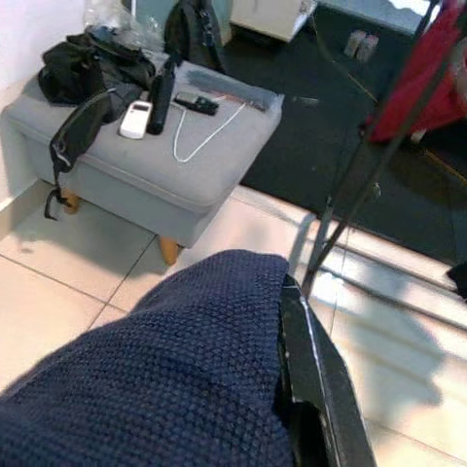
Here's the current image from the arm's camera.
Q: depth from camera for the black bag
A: around 874 millimeters
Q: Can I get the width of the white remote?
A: around 56 millimeters
